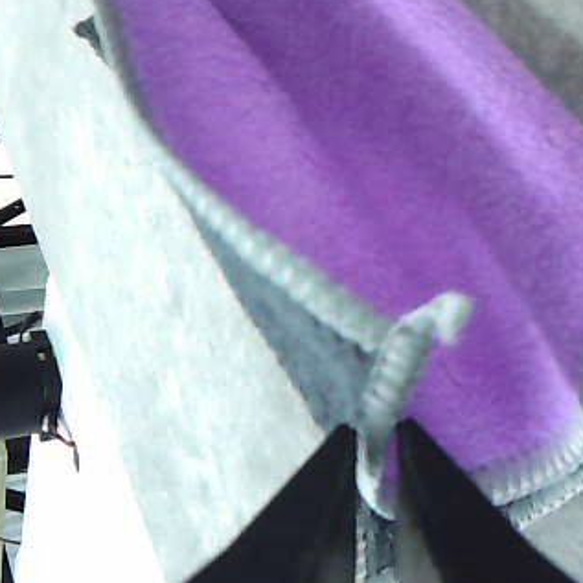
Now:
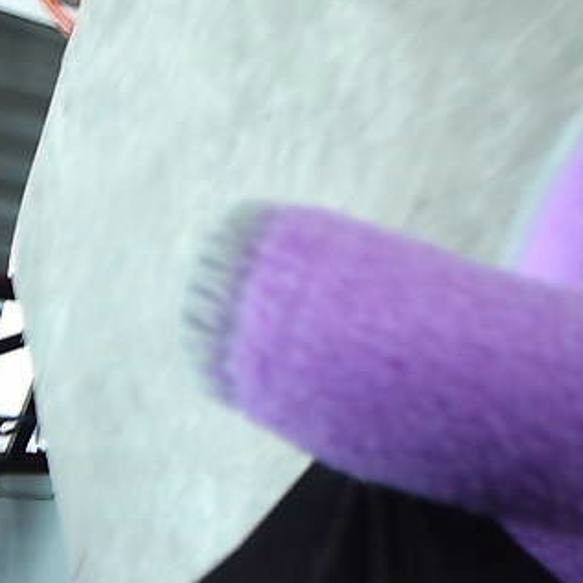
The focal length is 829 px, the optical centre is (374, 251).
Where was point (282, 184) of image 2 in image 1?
out of view
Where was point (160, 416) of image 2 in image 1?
[48, 81]
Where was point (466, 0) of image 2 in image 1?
out of view
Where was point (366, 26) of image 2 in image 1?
out of view
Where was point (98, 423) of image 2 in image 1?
[23, 108]
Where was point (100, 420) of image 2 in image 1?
[23, 105]
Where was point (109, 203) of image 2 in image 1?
out of view
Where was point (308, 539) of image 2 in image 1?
on the gripper
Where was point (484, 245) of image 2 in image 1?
out of view
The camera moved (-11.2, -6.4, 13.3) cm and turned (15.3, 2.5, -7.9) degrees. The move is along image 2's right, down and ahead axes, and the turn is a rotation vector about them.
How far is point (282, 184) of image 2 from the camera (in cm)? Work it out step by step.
Match in image 1: out of view, so can't triangulate
Estimated depth ≈ 28.9 cm
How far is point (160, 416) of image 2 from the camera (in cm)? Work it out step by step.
Match in image 1: (48, 81)
Lens distortion: small
With the camera's turn undone = (48, 81) rotated by (-15.3, -2.5, 7.9) degrees = (26, 258)
Shift in y = 258 - 416 = -158 px
Pixels from centre = 258 - 251 = 7 px
Depth = (focal length × move down - pixels from centre × move ahead) / shift = (829 × (-6.4) - 7 × 13.3) / (-158) = (-5305.6 - 93.1) / (-158) = -5398.7 / (-158) = 34.2 cm
